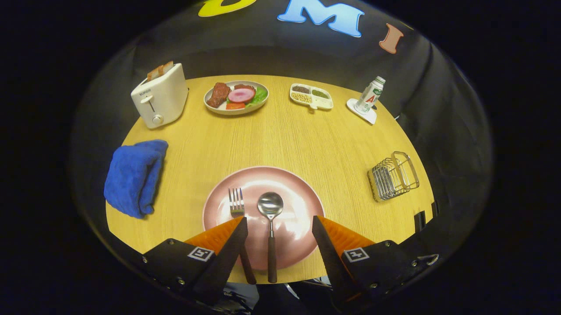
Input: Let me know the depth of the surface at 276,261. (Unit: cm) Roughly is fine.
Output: Around 19cm
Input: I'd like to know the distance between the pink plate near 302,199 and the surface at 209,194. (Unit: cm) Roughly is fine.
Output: Around 17cm
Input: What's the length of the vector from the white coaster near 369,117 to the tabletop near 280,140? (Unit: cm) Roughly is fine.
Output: Around 43cm
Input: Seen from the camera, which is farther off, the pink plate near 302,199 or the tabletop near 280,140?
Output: The tabletop
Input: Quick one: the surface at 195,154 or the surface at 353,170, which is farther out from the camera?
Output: The surface at 353,170
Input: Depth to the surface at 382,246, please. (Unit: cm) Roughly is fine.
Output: Around 6cm
